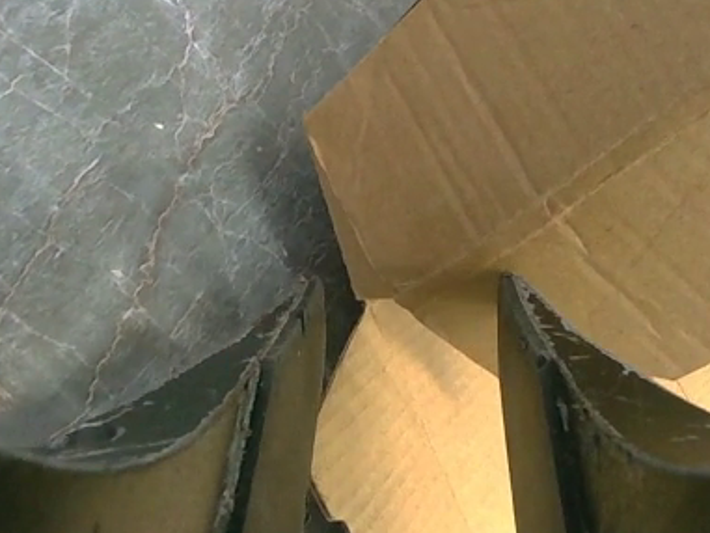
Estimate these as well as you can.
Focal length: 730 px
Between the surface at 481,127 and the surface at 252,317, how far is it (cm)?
Around 7.8 centimeters
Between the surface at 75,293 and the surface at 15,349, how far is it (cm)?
Around 1.6 centimeters
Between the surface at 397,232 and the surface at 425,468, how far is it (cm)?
Around 8.1 centimeters
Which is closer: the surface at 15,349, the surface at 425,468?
The surface at 15,349
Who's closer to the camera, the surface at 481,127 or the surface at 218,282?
The surface at 481,127
